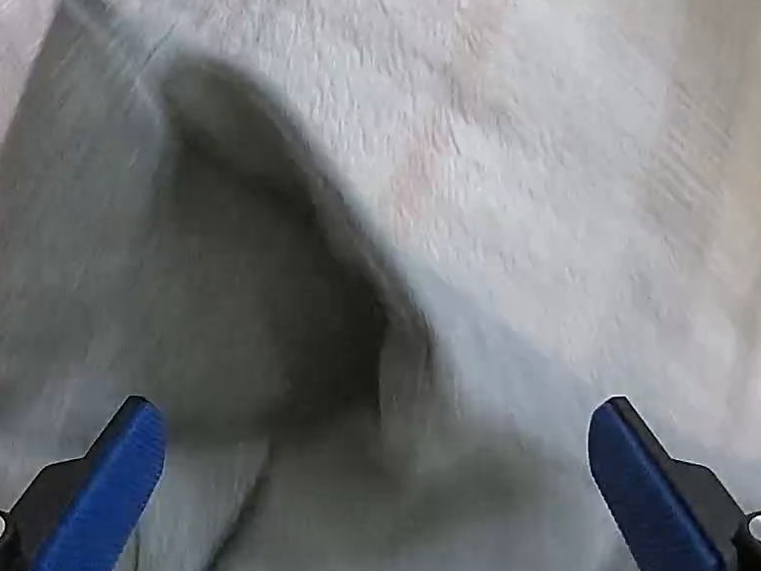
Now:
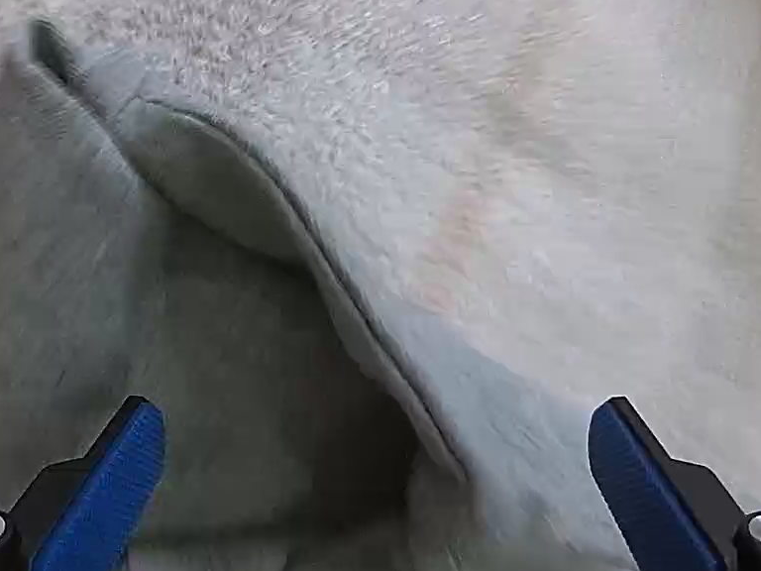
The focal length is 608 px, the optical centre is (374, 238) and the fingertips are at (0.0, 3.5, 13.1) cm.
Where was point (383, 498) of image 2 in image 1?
[359, 388]
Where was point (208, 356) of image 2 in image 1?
[204, 269]
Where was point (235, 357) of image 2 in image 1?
[227, 271]
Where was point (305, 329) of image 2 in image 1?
[295, 246]
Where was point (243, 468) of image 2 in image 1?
[231, 370]
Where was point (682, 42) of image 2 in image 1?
[615, 28]
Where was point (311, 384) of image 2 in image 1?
[292, 296]
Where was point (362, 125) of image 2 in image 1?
[335, 86]
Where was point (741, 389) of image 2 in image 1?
[676, 339]
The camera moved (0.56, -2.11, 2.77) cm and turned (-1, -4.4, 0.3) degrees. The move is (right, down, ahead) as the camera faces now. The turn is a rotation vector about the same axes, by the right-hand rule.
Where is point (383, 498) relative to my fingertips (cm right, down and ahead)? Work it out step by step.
Match in image 1: (359, 388)
Lens distortion: too large to triangulate
Estimated depth ≈ 15.0 cm
Right of the camera ≈ 0.2 cm
Down from the camera ≈ 6.8 cm
From the fingertips = (right, down, depth) − fingertips = (0.2, 6.8, 15.0) − (0.0, 3.5, 13.1) = (0.2, 3.3, 1.9) cm
Between the fingers? no
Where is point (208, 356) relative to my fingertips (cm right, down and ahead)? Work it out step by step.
Match in image 1: (204, 269)
Lens distortion: small
Corrected for the turn = (204, 269) rotated by (1, 4.4, -0.3) degrees = (254, 259)
Disparity in y = 259 − 356 = -97 px
Pixels from centre = 259 − 238 = 21 px
Depth = (focal length × move down − pixels from centre × move ahead) ÷ disparity = (608 × (-2.11) − 21 × 2.77) ÷ (-97) = (-1282.88 − 58.17) ÷ (-97) = -1341.05 ÷ (-97) = 13.8 cm
Right of the camera ≈ -3.9 cm
Down from the camera ≈ 2.8 cm
From the fingertips = (right, down, depth) − fingertips = (-3.9, 2.8, 13.8) − (0.0, 3.5, 13.1) = (-3.9, -0.7, 0.7) cm
Between the fingers? maybe
